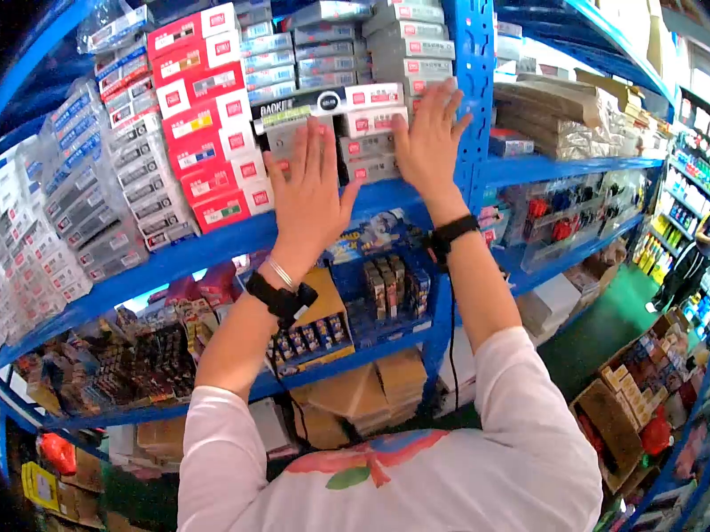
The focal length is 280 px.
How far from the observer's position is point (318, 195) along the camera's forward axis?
319 millimetres

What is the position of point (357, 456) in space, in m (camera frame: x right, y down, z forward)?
(-0.001, 0.235, 0.279)

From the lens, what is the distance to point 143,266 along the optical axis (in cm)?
32.8

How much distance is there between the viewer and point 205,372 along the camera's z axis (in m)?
0.291

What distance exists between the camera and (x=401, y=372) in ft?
2.883

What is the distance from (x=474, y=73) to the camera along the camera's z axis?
1.018ft

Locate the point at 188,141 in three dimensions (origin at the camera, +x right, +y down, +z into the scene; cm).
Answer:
(-20.8, -15.4, 26.7)

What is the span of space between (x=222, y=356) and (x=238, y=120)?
0.942ft

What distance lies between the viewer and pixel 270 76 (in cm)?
37.8

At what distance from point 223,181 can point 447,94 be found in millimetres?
319

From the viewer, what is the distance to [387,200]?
71.6 centimetres

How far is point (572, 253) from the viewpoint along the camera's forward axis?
34.98 inches

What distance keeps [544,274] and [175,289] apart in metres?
1.208

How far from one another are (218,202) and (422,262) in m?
0.501

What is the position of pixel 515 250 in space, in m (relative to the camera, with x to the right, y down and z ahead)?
(0.580, -0.062, 0.874)

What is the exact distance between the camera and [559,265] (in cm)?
87.8

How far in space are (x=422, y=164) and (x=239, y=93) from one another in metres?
0.250
